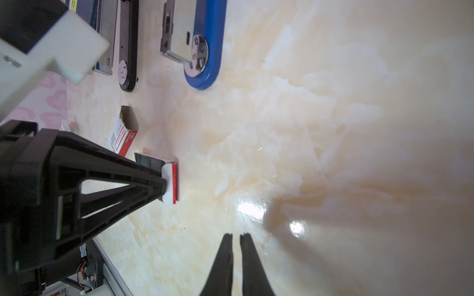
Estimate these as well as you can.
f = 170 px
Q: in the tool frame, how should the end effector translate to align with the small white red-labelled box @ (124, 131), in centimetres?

Shift 13.9 centimeters to the left and 1.1 centimeters up.

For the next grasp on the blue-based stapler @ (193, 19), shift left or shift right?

It's left for the blue-based stapler @ (193, 19).

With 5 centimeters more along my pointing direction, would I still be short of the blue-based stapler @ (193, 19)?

Yes.

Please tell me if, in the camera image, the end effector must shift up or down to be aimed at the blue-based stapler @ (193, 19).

Up.

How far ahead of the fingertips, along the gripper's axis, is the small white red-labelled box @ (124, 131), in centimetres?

13.8 centimeters ahead.

